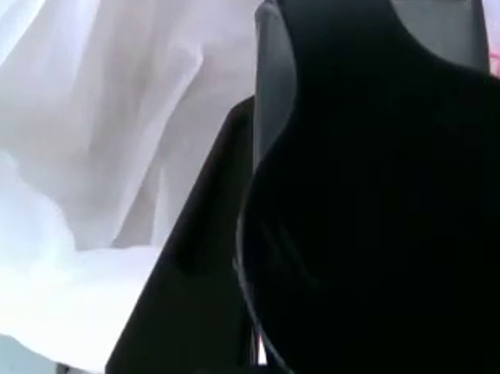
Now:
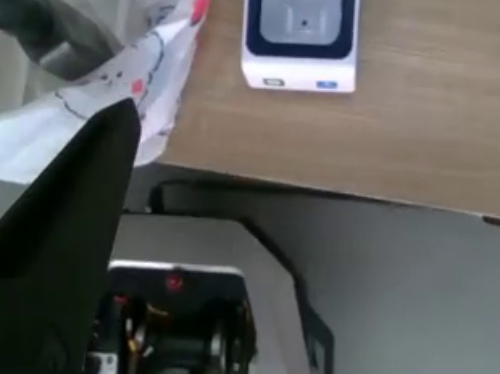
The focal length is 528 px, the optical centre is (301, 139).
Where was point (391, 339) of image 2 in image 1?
out of view
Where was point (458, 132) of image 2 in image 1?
out of view
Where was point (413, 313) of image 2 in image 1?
out of view
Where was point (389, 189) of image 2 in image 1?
out of view
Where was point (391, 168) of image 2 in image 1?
out of view
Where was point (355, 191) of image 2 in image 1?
out of view
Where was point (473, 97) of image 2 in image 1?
out of view
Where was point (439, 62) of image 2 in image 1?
out of view
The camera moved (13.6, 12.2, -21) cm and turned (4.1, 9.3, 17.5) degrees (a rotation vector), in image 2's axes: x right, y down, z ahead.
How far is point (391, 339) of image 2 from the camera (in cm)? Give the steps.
In image 1: out of view, so can't triangulate
Depth by eye ≈ 115.8 cm
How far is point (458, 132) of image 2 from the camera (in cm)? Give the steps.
In image 1: out of view, so can't triangulate
Depth by eye ≈ 46.0 cm
